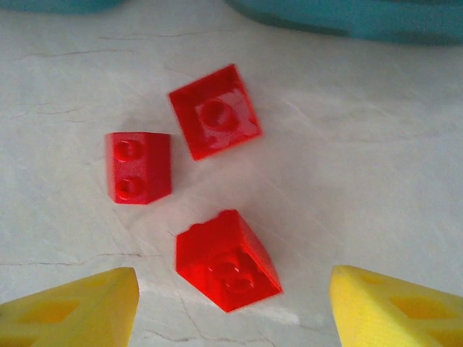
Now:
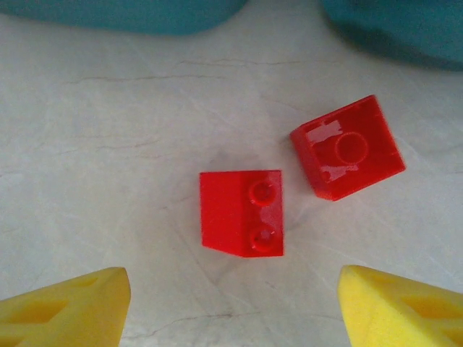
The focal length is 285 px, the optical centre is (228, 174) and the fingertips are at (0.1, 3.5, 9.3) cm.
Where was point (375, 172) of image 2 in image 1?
[237, 136]
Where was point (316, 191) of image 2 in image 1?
[190, 151]
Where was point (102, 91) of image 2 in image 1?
[40, 65]
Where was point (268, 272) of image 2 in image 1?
[169, 222]
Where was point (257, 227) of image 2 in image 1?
[123, 179]
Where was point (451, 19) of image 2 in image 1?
out of view
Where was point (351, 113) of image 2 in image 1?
[212, 81]
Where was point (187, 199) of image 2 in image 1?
[105, 157]
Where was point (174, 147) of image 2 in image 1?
[95, 112]
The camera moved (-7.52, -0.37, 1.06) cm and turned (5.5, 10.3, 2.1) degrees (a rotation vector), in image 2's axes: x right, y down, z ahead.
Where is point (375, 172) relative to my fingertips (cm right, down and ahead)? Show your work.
Same point in image 1: (237, 136)
Lens distortion: small
Without the rotation = (237, 136) rotated by (-5.5, -10.3, -2.1) degrees = (185, 164)
Disparity in x = 185 - 375 = -190 px
Pixels from centre = 185 - 228 = -43 px
Depth = (focal length * move right - pixels from centre * move ahead) / disparity = (285 * (-7.52) - (-43) * 1.06) / (-190) = (-2143.2 - (-45.58)) / (-190) = -2097.62 / (-190) = 11.0 cm
Right of the camera = (x - centre x) * depth / focal length = (375 - 228) * 11.0 / 285 = 5.7 cm
Down from the camera = (y - centre y) * depth / focal length = (172 - 174) * 11.0 / 285 = -0.1 cm
From the fingertips = (right, down, depth) - fingertips = (5.7, -0.1, 11.0) - (0.1, 3.5, 9.3) = (5.6, -3.6, 1.7) cm
Between the fingers? no
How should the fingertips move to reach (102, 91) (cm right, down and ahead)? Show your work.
Same point in image 1: (40, 65)
Lens distortion: small
Without the rotation = (40, 65) rotated by (-5.5, -10.3, -2.1) degrees = (-40, 90)
Disparity in x = -40 - 102 = -142 px
Pixels from centre = -40 - 228 = -268 px
Depth = (focal length * move right - pixels from centre * move ahead) / disparity = (285 * (-7.52) - (-268) * 1.06) / (-142) = (-2143.2 - (-284.08)) / (-142) = -1859.12 / (-142) = 13.1 cm
Right of the camera = (x - centre x) * depth / focal length = (102 - 228) * 13.1 / 285 = -5.8 cm
Down from the camera = (y - centre y) * depth / focal length = (91 - 174) * 13.1 / 285 = -3.8 cm
From the fingertips = (right, down, depth) - fingertips = (-5.8, -3.8, 13.1) - (0.1, 3.5, 9.3) = (-5.9, -7.3, 3.8) cm
Between the fingers? no
